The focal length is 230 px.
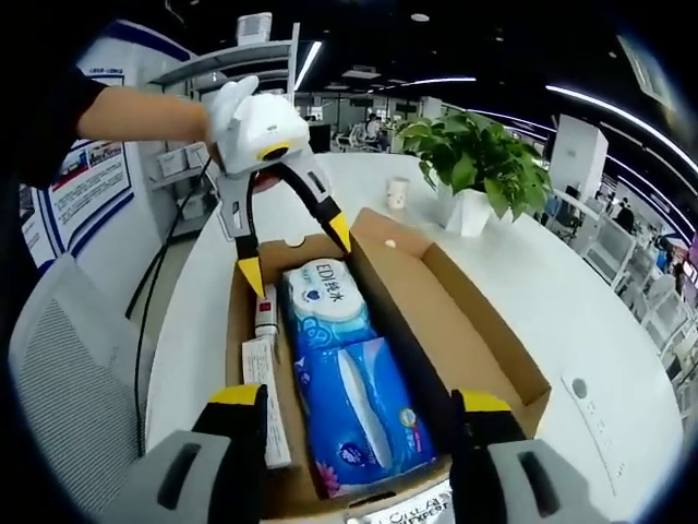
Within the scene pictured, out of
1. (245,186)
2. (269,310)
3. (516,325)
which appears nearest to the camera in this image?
(245,186)

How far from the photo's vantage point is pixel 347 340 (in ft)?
0.729

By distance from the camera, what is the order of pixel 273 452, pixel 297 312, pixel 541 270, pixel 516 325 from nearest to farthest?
pixel 273 452, pixel 297 312, pixel 516 325, pixel 541 270

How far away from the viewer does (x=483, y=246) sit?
0.499 meters

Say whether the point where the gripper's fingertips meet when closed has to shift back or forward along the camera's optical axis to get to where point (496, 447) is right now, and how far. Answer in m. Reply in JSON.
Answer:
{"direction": "back", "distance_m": 0.078}

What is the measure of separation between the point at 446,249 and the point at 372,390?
0.378m

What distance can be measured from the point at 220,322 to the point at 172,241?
249.7 centimetres

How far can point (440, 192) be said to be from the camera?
51.8 centimetres

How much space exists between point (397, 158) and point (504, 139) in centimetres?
109.8

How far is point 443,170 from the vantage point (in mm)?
443

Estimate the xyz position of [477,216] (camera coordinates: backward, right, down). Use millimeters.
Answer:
(-486, 284, -156)

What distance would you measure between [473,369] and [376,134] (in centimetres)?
565.8

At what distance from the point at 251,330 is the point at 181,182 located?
2872 millimetres

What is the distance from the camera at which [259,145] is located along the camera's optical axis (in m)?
0.130

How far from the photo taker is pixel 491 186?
366 mm

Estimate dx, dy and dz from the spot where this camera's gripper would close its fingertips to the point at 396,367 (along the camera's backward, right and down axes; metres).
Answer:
(-0.070, 0.023, 0.023)

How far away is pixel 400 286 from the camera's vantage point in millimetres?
251

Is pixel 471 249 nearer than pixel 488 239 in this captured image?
Yes

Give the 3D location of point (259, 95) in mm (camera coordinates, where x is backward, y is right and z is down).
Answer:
(-122, -77, -144)

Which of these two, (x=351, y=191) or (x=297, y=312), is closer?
(x=297, y=312)

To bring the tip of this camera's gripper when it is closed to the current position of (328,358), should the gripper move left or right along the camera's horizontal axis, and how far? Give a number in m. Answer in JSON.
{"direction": "left", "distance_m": 0.038}

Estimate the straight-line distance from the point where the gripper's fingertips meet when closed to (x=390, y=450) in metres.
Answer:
0.070

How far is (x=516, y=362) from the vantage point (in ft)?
0.733

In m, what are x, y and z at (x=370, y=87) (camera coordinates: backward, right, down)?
(-4.585, 0.311, -5.235)

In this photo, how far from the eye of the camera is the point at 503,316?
1.065 feet

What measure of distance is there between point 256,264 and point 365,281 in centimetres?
12.5
